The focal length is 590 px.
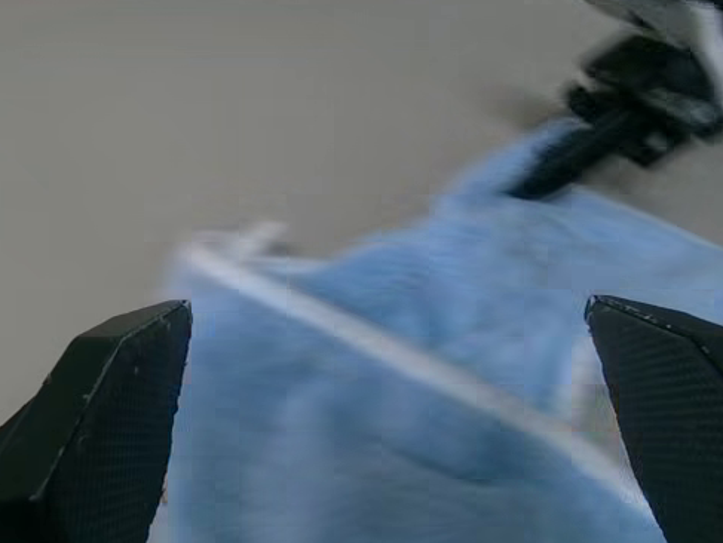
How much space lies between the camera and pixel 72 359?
0.232ft

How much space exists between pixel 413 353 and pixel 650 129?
18.3 centimetres

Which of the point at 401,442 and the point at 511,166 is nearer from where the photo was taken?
the point at 401,442

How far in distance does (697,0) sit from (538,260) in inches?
5.16

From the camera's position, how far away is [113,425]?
0.227ft

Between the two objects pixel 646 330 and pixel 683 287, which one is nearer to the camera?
pixel 646 330

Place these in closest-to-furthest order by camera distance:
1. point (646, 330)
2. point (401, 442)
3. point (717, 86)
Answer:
point (646, 330) < point (401, 442) < point (717, 86)

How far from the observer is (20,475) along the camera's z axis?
0.06 meters

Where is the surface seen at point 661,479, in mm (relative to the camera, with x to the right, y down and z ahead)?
(42, 30, 84)

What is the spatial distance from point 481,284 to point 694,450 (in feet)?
0.61

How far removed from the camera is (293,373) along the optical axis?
0.677 feet

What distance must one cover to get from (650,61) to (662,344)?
0.817 feet

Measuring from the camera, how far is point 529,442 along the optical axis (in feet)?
0.67

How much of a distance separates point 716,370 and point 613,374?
0.092 feet

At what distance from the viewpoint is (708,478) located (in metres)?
0.07

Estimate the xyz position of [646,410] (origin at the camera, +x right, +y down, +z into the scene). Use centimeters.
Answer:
(4.2, 2.1, 8.9)

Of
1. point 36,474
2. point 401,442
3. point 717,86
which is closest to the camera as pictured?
point 36,474

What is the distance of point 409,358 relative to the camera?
218 mm

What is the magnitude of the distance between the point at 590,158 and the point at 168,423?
0.28 m

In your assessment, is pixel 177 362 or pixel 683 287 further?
pixel 683 287

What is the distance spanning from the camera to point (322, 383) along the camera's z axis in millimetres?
205

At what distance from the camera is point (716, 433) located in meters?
0.07

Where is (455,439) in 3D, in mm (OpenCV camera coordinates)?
(31, 57, 198)
